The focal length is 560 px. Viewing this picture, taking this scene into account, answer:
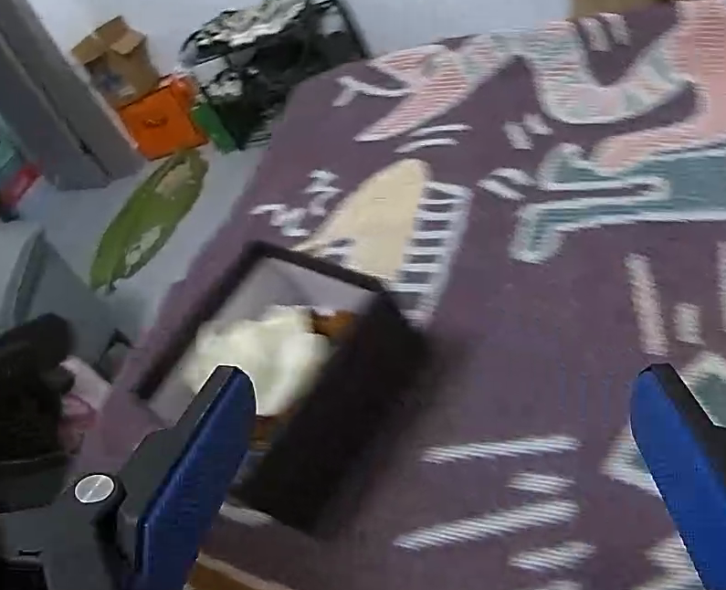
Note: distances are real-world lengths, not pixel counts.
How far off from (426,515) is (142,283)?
192.1 centimetres

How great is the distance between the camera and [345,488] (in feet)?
0.861

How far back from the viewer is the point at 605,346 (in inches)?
9.62

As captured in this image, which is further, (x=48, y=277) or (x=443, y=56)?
(x=48, y=277)

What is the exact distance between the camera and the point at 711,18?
302mm

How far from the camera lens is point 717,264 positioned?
23.7cm

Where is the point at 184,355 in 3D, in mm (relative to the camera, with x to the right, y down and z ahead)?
(-99, 35, 302)

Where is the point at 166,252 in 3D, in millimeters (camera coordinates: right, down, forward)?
(-736, -142, 2011)

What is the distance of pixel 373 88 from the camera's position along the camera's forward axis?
47.2 cm

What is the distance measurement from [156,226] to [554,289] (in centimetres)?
213.5

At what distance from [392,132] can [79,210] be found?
9.181 ft

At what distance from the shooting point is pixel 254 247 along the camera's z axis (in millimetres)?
319

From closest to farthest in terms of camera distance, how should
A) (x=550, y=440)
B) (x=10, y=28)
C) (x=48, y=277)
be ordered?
(x=550, y=440) → (x=48, y=277) → (x=10, y=28)

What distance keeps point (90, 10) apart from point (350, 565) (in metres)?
2.693

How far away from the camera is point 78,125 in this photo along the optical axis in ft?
8.257

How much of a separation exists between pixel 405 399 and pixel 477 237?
0.354 feet

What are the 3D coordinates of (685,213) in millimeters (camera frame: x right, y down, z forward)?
(172, -41, 264)

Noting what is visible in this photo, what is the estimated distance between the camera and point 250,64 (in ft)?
6.133

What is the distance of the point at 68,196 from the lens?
2.949 m

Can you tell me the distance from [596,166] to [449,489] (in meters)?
0.209

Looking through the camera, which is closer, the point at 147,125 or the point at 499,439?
the point at 499,439

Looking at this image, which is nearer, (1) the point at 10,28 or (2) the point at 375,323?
(2) the point at 375,323

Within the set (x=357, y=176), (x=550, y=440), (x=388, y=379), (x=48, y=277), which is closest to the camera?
(x=550, y=440)
